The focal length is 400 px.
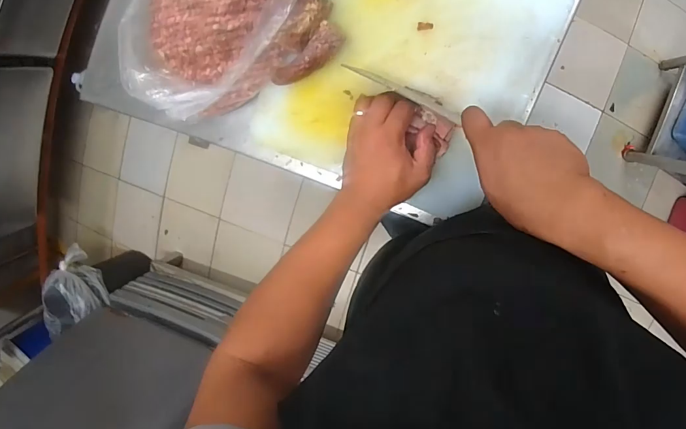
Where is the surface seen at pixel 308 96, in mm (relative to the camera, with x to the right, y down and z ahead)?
(-51, -160, 531)

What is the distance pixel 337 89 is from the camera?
521 mm

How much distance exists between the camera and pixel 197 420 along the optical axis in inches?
12.24

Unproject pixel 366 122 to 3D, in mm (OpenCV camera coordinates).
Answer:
(25, -108, 465)

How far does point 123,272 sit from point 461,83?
4.648 feet

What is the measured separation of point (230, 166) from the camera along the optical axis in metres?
1.577

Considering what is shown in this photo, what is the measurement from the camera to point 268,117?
0.548 metres

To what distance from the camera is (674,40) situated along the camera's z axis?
1020mm

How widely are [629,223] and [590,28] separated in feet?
4.056

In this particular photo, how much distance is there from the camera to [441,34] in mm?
484

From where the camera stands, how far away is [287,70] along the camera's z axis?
505mm

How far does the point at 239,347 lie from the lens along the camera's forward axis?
1.175 feet

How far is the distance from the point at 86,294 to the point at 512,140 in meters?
1.429

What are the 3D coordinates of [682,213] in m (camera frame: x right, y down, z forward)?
(1.306, -0.064, 1.169)

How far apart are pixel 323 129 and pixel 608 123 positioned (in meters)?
1.158

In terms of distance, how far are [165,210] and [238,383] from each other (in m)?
1.483

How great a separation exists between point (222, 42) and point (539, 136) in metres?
0.416

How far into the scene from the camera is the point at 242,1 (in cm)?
47.1
